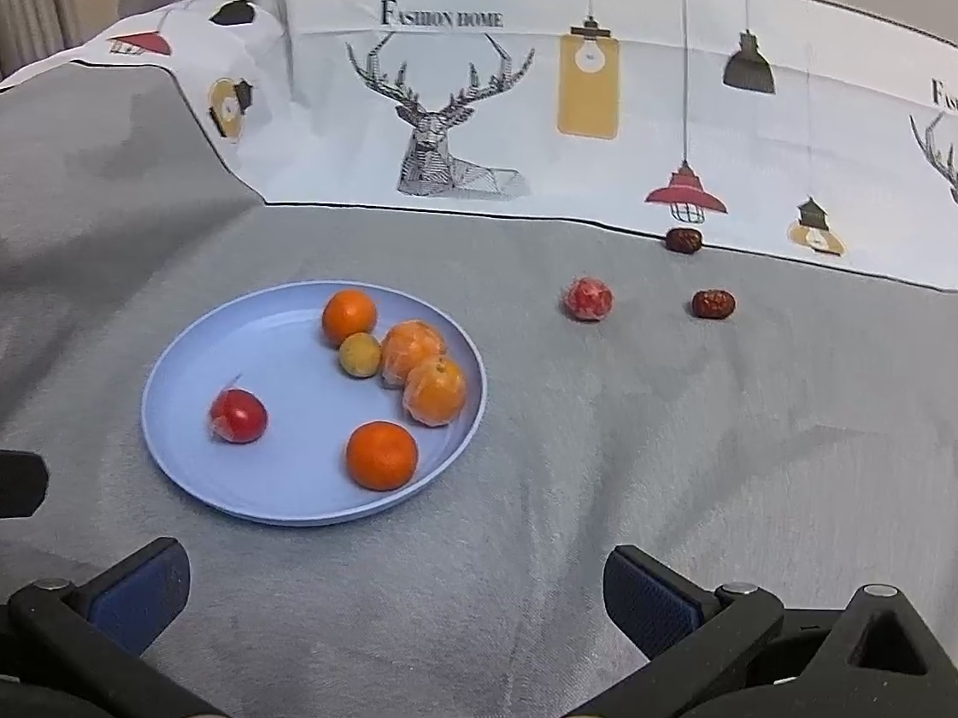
The width across the red fruit at (239,416) works out to 1.3 inches.
The red fruit at (239,416) and the blue plate at (263,344) are 3.2 inches apart.
